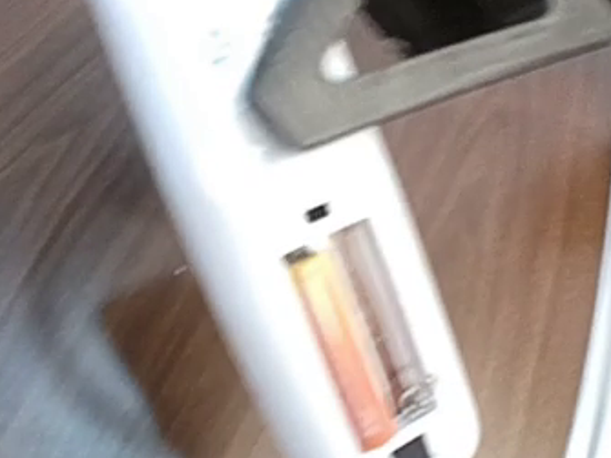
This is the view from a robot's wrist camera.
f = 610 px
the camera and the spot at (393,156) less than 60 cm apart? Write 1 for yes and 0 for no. 1
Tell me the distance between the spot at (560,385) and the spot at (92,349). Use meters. 0.215 m
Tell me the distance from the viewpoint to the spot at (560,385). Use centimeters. 27.5 cm
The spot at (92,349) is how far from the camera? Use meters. 0.218 m
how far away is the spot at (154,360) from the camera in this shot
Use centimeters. 22.4 cm
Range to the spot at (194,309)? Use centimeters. 23.9 cm
